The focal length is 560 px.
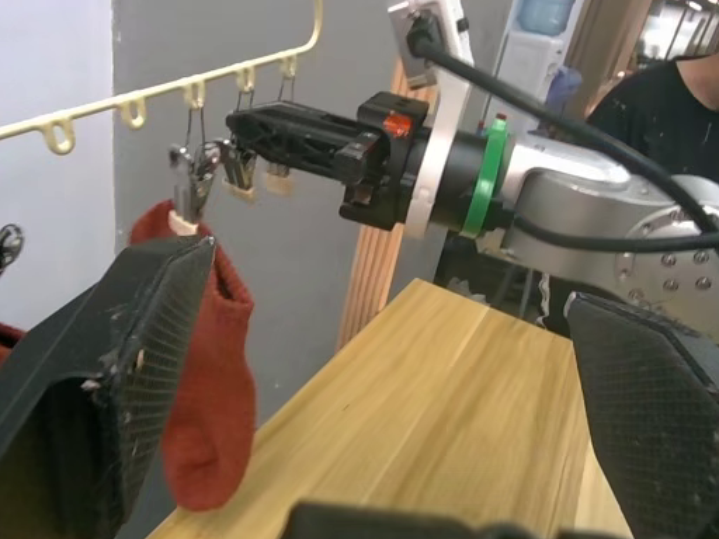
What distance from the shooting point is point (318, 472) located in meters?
0.429

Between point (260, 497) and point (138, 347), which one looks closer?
point (138, 347)

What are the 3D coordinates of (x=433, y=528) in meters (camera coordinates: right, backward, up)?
(0.006, -0.048, -0.022)

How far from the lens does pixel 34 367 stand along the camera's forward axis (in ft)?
0.201

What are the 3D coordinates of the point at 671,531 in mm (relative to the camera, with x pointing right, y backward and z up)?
(41, -73, -34)

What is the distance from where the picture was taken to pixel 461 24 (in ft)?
0.726

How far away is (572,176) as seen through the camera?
0.221m

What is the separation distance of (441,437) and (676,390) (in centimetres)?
42.0

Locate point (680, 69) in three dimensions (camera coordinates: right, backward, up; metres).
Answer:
(0.527, -0.897, 0.329)

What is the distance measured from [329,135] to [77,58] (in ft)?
2.966

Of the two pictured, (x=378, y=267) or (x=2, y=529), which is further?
(x=378, y=267)

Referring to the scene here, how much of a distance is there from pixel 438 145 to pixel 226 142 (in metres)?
0.094

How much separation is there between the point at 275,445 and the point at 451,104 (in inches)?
12.69

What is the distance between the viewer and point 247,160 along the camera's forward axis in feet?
0.819

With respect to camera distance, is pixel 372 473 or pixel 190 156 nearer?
pixel 190 156

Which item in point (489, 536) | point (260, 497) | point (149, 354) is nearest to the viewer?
point (489, 536)

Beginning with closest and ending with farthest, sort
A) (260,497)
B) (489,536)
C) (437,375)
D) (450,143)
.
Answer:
(489,536) < (450,143) < (260,497) < (437,375)

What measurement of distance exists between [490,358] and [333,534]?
561 mm

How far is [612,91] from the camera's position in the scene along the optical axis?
0.931m

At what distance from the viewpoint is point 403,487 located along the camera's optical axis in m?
0.423

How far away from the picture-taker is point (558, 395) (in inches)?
21.16

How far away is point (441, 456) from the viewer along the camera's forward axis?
0.454m
